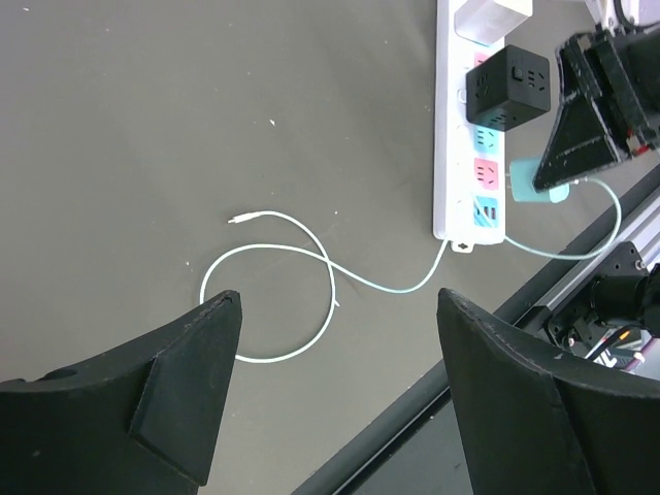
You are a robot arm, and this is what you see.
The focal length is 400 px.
required jaw opening for the black adapter	3.2 inches
